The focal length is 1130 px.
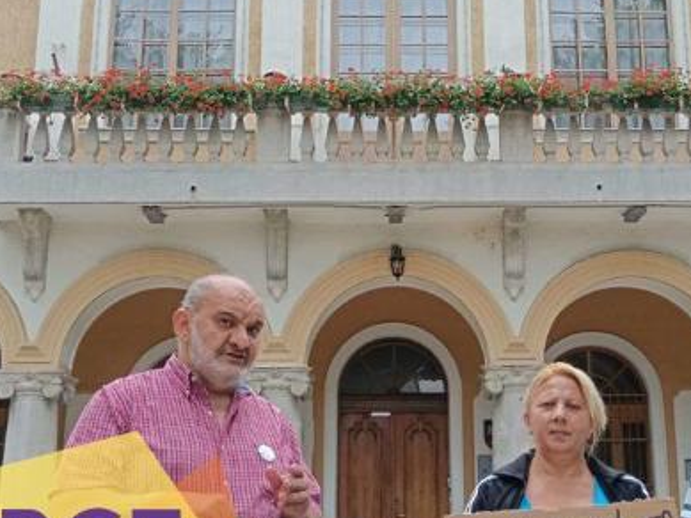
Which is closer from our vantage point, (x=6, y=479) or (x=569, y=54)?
(x=6, y=479)

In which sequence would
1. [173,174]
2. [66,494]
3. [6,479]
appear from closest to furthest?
[66,494]
[6,479]
[173,174]

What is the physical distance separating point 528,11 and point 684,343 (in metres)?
4.80

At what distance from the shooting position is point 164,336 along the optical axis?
14.9m

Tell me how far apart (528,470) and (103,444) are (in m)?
1.75

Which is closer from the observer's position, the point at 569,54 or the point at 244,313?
the point at 244,313

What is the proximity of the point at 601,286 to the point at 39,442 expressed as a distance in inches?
251

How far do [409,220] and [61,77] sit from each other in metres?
4.16

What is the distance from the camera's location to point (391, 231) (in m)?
12.6

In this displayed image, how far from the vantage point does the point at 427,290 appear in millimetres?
12759

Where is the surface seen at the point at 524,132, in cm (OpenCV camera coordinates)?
(195, -138, 1216)

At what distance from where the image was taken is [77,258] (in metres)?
12.8

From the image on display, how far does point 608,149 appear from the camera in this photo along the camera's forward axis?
41.6 ft

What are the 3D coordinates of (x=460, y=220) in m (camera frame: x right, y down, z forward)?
(1.28, -0.42, 12.49)

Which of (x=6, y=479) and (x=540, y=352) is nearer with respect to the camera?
(x=6, y=479)

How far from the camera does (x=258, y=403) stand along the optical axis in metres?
4.07

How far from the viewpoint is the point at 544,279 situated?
40.9ft

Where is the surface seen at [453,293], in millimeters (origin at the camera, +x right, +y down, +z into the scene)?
(1206, 384, 12516)

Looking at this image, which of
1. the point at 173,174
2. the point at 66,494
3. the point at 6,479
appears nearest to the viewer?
the point at 66,494

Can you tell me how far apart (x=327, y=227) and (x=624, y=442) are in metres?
5.11

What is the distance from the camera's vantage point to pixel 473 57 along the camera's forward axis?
44.0ft

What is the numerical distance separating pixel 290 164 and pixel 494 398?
3387mm

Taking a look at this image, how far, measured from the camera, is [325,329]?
1470 centimetres
